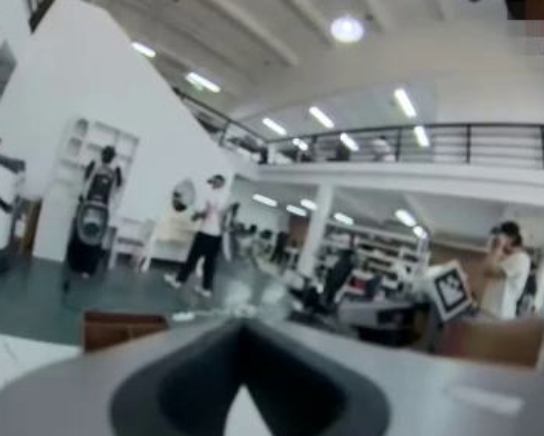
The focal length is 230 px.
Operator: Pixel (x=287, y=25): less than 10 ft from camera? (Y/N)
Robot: N
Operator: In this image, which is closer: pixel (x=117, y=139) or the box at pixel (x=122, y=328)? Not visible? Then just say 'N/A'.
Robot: the box at pixel (x=122, y=328)
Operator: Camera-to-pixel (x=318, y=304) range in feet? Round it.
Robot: 9 ft
